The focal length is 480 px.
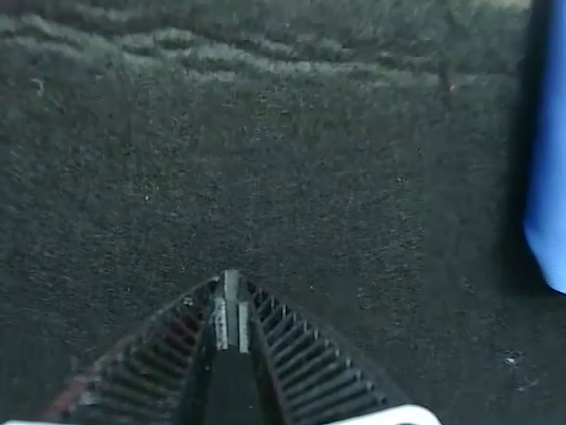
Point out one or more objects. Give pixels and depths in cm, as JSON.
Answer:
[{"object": "black cloth", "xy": [270, 132], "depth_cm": 18.0}]

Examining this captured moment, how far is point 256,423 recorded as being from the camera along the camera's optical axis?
0.219 metres

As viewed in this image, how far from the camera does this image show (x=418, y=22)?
0.556ft

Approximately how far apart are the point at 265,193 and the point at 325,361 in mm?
99

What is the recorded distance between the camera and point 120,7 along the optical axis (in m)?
0.164

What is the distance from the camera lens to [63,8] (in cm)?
16.3

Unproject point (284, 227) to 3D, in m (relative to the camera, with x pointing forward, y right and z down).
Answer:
(0.191, 0.000, 0.006)

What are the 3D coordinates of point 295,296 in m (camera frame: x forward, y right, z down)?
(0.201, 0.005, 0.036)

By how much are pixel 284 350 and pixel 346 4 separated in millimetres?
124

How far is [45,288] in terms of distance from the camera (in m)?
0.194

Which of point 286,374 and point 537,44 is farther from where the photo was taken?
point 537,44

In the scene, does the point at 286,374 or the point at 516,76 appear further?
the point at 516,76

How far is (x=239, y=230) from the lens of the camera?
0.625ft

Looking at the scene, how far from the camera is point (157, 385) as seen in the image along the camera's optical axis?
8.9 cm

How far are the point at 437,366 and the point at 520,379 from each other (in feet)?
0.124

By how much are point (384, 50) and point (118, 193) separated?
11.2cm

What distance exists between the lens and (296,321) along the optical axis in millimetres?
110
